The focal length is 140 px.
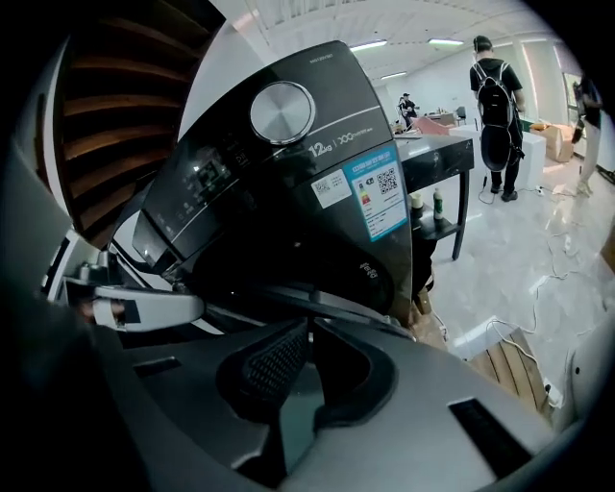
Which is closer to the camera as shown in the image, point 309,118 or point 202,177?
point 309,118

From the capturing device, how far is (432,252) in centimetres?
50.2

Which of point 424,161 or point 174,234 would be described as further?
point 424,161

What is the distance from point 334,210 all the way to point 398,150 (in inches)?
4.27

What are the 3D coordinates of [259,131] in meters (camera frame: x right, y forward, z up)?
(-0.048, 0.113, 0.111)

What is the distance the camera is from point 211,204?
16.8 cm

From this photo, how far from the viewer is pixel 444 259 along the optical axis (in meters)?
0.866

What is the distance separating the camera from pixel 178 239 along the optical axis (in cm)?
20.2

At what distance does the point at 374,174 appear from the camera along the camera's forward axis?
0.497 feet

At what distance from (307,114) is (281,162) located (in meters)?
0.056

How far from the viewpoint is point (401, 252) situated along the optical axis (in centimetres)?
22.1

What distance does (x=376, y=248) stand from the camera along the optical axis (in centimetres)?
21.1

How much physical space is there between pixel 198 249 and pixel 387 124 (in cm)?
32.3

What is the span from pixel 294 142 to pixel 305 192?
0.056 meters

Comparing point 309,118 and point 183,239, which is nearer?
point 309,118

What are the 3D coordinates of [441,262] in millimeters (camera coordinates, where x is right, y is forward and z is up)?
(995, 867, -120)

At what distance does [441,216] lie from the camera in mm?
748

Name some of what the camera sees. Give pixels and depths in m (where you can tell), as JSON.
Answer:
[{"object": "backpack", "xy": [499, 97]}, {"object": "control knob", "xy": [282, 113], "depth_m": 0.105}]
